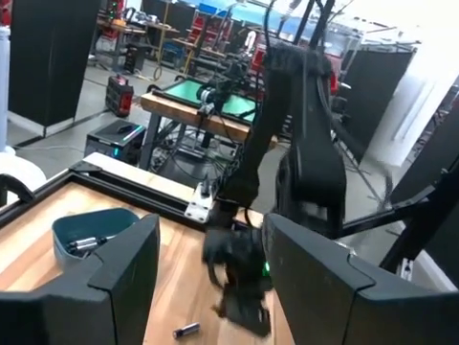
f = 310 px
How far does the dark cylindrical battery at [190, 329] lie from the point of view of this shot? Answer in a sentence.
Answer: By my estimate, the dark cylindrical battery at [190, 329] is 46.3 cm from the camera.
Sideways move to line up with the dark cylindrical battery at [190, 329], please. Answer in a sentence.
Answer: The side offset from the fingertips to the dark cylindrical battery at [190, 329] works out to 0.6 cm to the left.
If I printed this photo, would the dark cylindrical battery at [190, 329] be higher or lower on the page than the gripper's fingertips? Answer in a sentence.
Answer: The dark cylindrical battery at [190, 329] is lower in the photo.
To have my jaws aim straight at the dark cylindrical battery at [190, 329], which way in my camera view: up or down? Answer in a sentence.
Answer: For pointing at the dark cylindrical battery at [190, 329], the required shift in the wrist image is down.
